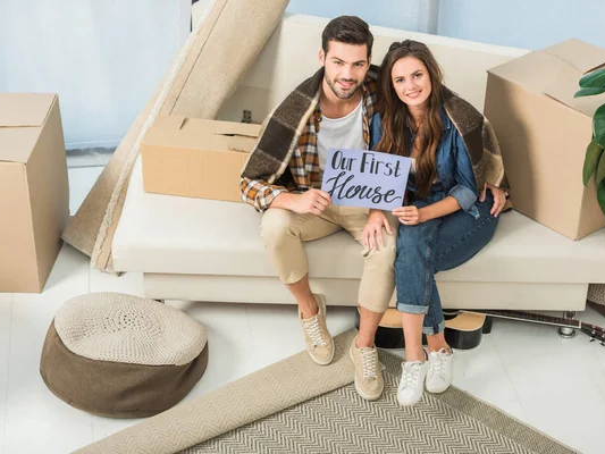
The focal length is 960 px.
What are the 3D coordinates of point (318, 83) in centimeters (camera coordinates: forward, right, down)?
(239, 4, -36)

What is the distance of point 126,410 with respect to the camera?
2.28 metres

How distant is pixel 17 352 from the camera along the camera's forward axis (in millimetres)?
2501

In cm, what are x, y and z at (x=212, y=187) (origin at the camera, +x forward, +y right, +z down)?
(265, -25, -11)

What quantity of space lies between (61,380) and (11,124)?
82 cm

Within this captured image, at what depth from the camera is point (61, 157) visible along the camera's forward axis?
2.95 meters

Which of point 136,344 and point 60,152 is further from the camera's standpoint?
point 60,152

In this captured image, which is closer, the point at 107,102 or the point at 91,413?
the point at 91,413

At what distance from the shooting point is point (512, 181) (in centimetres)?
265

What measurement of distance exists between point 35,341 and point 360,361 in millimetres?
864

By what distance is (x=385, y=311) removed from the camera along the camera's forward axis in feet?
8.09

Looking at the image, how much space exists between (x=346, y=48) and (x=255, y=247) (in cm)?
57

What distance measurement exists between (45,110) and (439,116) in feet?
3.87

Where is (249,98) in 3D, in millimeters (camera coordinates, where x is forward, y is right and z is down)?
(3073, -171, -413)

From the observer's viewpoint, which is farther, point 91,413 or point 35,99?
point 35,99

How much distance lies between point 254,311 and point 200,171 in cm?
42

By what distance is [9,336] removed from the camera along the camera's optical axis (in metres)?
2.56

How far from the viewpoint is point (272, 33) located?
296 cm

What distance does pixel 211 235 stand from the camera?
2.51 m

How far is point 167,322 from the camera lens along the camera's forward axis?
246 centimetres

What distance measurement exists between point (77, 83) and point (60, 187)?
20.1 inches
